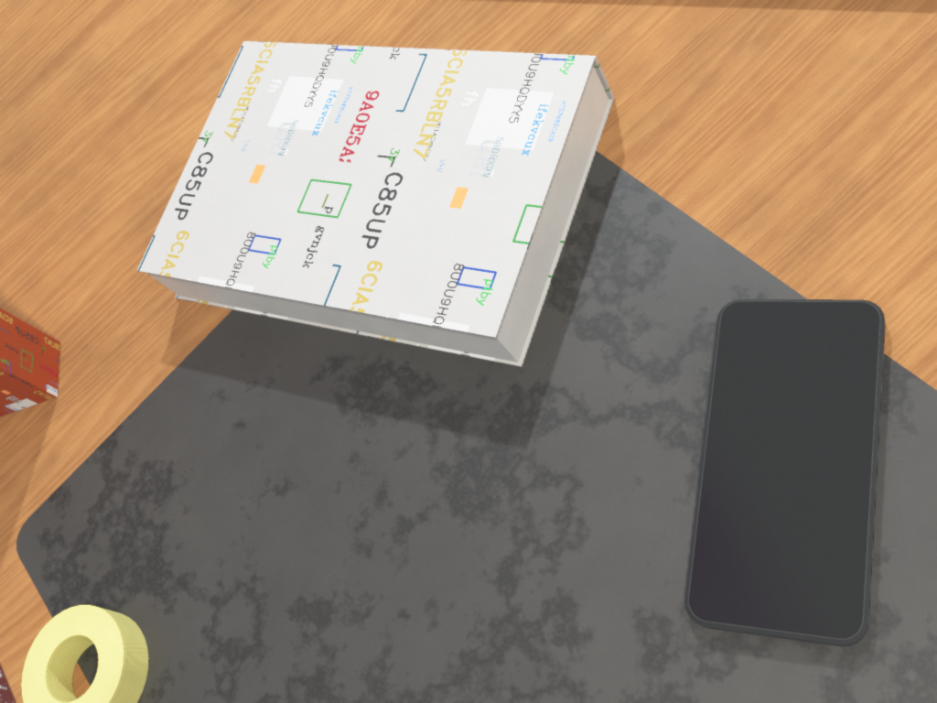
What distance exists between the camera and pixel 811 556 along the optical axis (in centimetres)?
41.6

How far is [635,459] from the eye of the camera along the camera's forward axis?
1.537ft

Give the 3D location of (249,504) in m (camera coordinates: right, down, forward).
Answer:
(-0.111, 0.078, 0.538)

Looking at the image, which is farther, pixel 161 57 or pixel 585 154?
pixel 161 57

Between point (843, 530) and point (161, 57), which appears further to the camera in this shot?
point (161, 57)

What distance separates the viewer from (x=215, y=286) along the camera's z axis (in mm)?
566

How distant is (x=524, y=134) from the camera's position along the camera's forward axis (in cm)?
51.9

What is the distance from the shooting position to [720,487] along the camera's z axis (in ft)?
1.446

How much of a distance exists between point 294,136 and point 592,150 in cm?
16.4

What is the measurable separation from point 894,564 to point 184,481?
0.349 meters

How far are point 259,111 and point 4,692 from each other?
1.397m

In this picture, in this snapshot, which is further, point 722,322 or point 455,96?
point 455,96

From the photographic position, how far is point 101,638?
51.7 centimetres

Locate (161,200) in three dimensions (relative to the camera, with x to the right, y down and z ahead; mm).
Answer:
(-190, -94, 654)

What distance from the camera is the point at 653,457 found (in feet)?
1.528

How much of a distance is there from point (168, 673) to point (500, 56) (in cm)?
35.0

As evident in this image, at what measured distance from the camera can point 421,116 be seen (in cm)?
55.0
